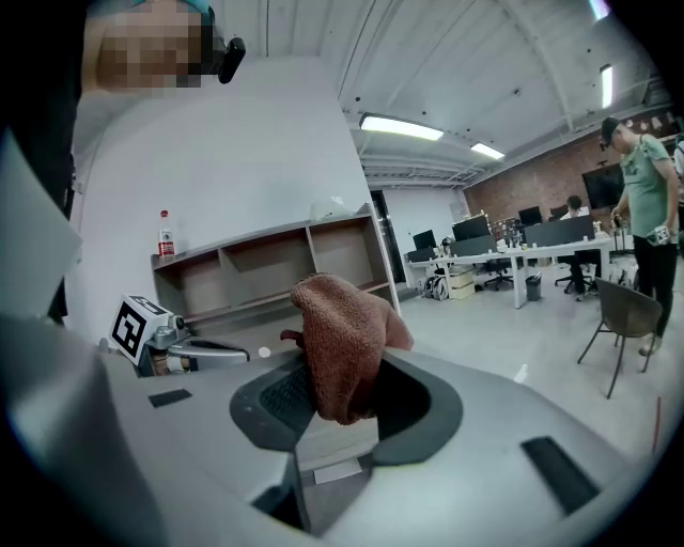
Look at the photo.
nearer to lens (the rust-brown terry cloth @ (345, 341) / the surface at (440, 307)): rust-brown terry cloth @ (345, 341)
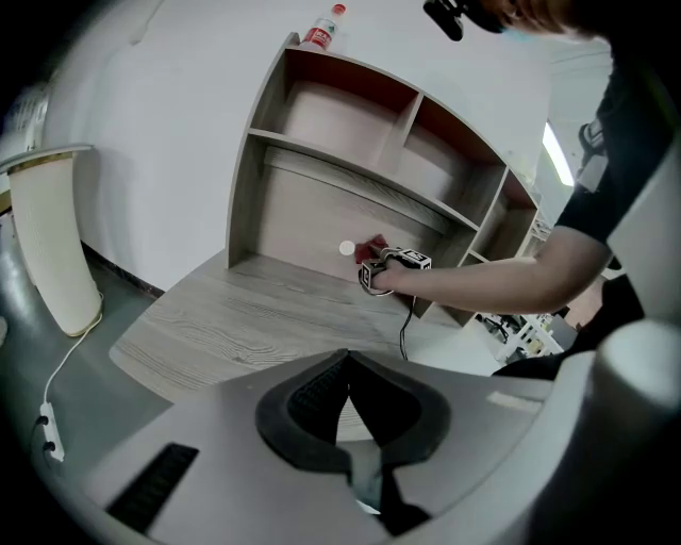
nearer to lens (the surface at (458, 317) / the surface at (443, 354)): surface at (443, 354)
